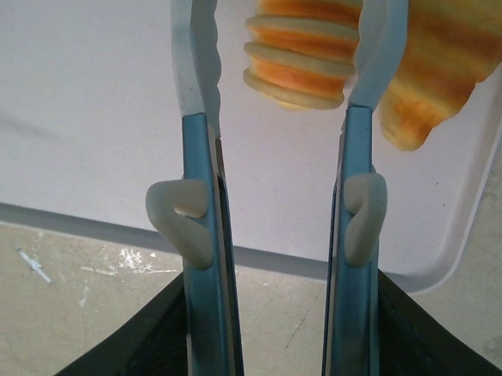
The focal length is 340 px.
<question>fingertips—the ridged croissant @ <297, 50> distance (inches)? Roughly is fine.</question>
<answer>The fingertips are 5 inches from the ridged croissant @ <297, 50>.</answer>
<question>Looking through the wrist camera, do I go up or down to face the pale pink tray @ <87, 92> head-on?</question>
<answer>The answer is up.</answer>
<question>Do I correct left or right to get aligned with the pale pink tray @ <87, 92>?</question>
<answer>My answer: left.</answer>
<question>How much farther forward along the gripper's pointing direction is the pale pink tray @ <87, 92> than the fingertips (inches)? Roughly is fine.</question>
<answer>6 inches ahead.</answer>
